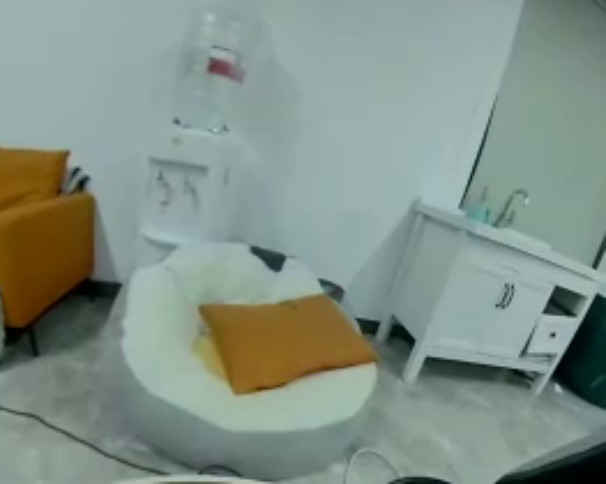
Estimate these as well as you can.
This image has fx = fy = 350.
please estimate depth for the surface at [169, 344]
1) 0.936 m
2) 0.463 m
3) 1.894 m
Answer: 1
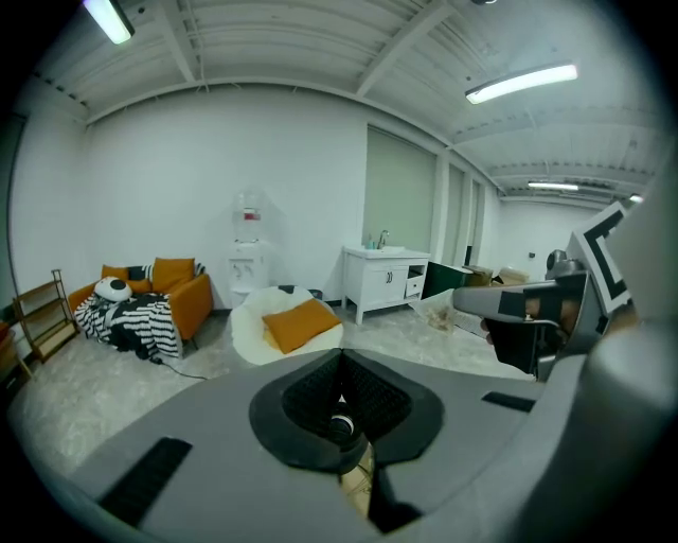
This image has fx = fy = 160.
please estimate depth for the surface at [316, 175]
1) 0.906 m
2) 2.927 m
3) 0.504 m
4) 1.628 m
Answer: 4
